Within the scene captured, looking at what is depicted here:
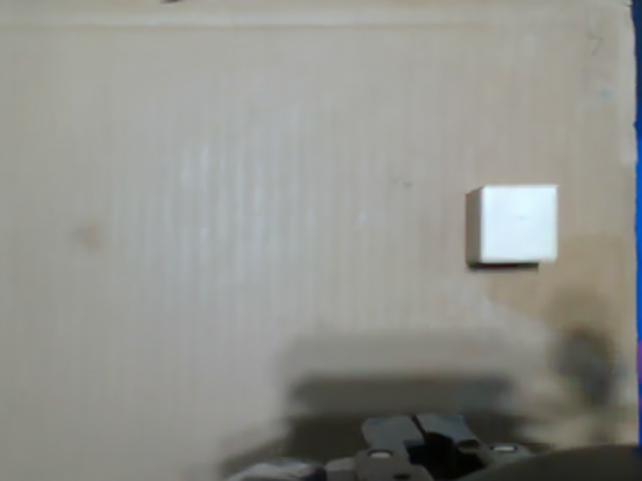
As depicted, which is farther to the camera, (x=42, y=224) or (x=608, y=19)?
(x=608, y=19)

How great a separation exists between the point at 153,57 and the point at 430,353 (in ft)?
0.580

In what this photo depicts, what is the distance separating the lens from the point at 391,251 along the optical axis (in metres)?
0.344

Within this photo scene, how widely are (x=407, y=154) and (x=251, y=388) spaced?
12.3cm

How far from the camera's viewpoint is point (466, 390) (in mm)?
342

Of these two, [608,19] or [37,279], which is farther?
[608,19]

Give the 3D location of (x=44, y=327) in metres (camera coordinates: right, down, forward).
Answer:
(-0.120, 0.038, 0.333)

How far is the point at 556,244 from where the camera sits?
1.144ft

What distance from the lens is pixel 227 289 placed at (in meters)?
0.338

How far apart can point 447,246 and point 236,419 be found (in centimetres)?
11.9

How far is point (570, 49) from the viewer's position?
1.163ft

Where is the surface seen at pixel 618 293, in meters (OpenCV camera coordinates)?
(0.130, 0.023, 0.350)

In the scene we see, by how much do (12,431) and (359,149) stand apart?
193 mm

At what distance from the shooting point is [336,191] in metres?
0.344

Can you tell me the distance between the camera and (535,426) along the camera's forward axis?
13.51 inches

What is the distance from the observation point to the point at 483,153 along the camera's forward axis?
34.9 centimetres

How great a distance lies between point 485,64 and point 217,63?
0.118 m

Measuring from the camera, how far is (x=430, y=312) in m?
0.343

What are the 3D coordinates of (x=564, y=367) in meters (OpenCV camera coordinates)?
(0.106, 0.055, 0.346)

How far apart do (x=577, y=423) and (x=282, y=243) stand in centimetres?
14.9
